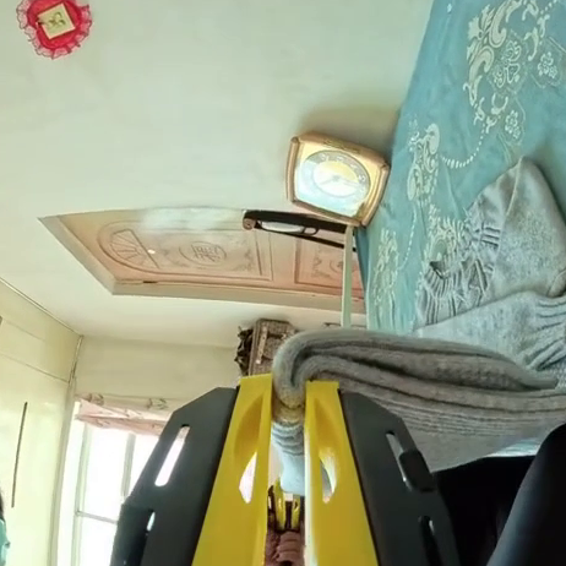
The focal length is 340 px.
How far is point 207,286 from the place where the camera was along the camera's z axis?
2.298 m

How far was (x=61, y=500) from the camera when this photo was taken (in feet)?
8.313

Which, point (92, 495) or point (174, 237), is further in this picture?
point (92, 495)

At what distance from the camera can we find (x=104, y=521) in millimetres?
2568

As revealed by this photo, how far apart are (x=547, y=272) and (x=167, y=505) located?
0.351 meters

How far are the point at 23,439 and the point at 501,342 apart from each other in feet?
11.147

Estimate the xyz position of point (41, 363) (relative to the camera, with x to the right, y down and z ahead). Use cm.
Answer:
(-217.8, 57.5, 257.2)

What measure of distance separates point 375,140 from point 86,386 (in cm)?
322.7

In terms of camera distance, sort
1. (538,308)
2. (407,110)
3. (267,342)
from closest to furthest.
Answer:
(538,308) → (407,110) → (267,342)

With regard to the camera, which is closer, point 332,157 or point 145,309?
point 332,157

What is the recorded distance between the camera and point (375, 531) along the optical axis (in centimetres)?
5.6

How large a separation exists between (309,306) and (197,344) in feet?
4.398

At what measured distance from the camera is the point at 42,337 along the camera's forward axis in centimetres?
259.3

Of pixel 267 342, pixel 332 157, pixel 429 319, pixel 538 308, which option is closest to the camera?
pixel 538 308

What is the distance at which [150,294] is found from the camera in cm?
230.3

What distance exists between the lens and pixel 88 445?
2897mm

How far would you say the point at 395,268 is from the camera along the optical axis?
0.909m

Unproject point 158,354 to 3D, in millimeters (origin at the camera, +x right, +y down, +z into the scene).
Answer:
(-1176, 627, 3047)

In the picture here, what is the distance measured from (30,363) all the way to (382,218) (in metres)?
2.942

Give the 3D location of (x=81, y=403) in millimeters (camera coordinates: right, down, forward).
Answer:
(-1972, 1046, 2824)

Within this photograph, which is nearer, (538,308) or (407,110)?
(538,308)

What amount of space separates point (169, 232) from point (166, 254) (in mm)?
243

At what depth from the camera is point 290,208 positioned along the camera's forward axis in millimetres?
1442
